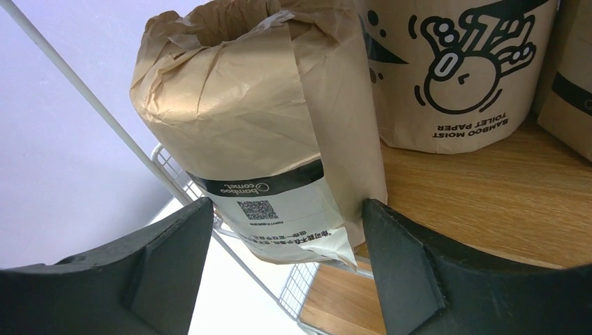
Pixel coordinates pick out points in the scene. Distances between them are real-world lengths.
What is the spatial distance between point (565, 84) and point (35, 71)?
23.04 inches

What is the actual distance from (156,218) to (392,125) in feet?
1.780

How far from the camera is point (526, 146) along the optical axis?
0.578ft

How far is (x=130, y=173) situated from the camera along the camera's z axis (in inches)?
22.80

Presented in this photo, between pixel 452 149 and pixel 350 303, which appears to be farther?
pixel 350 303

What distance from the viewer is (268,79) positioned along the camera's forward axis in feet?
0.300

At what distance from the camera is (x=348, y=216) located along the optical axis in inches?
5.49

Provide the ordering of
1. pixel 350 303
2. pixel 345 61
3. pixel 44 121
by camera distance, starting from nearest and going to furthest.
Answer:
pixel 345 61, pixel 350 303, pixel 44 121

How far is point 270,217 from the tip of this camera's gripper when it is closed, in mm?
21

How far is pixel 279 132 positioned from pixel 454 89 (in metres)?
0.104

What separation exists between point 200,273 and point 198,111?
0.241 feet

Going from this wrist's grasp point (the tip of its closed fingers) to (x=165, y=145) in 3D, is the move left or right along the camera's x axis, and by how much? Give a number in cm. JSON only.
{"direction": "left", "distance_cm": 4.5}

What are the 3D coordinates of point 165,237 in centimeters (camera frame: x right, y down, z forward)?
(-4.0, 2.2, 9.4)

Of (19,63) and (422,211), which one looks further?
(19,63)

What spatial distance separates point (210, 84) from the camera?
0.318ft

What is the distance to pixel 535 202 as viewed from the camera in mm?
154

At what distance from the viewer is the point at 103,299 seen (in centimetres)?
6.3

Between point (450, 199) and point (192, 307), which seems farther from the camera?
point (450, 199)

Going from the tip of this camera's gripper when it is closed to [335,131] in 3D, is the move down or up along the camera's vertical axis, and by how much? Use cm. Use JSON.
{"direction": "up", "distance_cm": 3.1}

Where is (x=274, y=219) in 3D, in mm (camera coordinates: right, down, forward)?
(-8, 23, 130)

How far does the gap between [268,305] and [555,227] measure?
0.357 meters

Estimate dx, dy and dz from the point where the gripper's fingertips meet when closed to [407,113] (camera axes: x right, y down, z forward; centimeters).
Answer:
(6.9, -4.9, 2.5)

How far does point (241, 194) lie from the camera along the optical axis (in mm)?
120

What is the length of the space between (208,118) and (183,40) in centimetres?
4.7

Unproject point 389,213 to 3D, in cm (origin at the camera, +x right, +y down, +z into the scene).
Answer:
(3.8, 1.8, 12.0)

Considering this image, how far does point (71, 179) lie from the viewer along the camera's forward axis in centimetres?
50.4

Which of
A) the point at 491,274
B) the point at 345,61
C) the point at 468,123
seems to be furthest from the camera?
the point at 468,123
